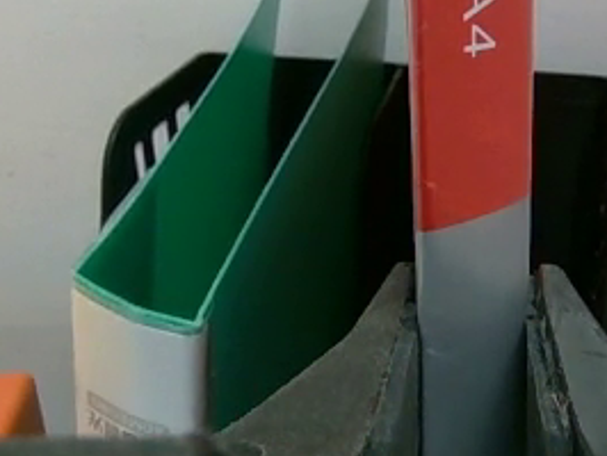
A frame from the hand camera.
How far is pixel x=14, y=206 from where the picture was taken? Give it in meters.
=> about 0.445 m
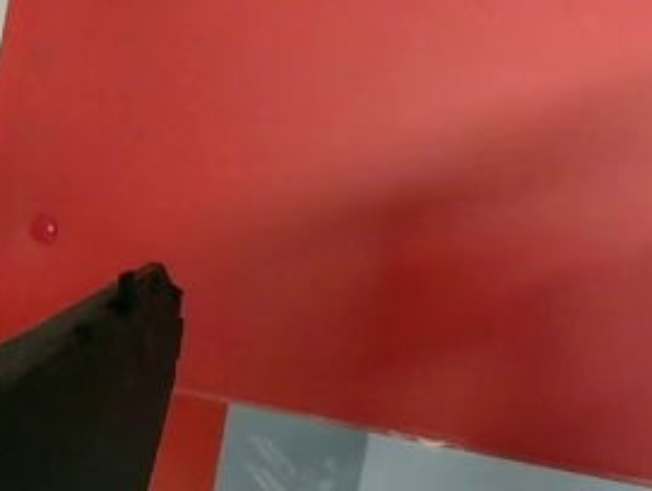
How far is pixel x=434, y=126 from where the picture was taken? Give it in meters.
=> about 0.269 m
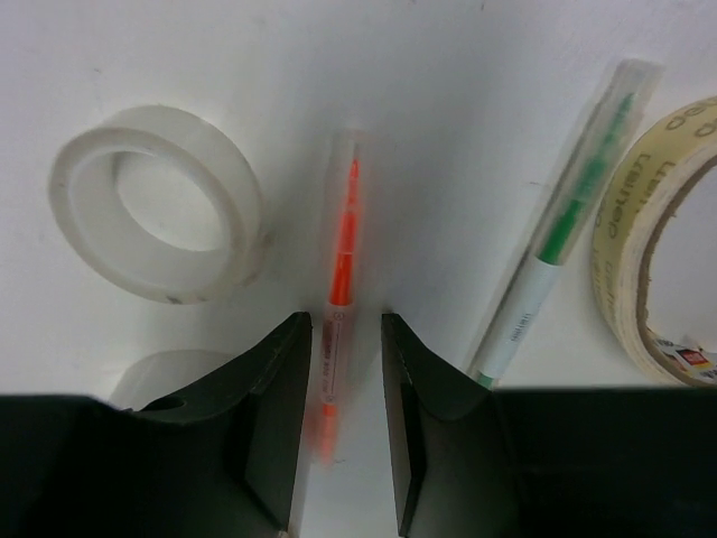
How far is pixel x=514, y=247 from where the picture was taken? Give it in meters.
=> about 0.133 m
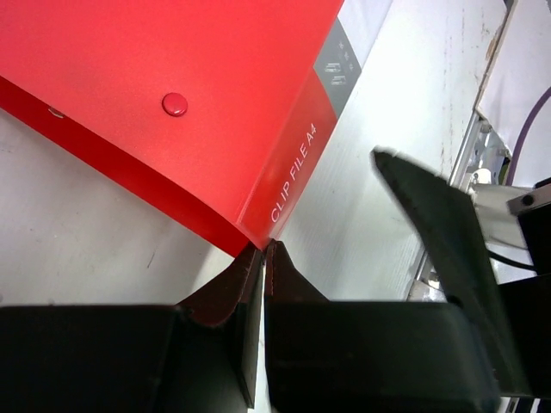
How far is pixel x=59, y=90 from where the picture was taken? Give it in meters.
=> about 0.097 m
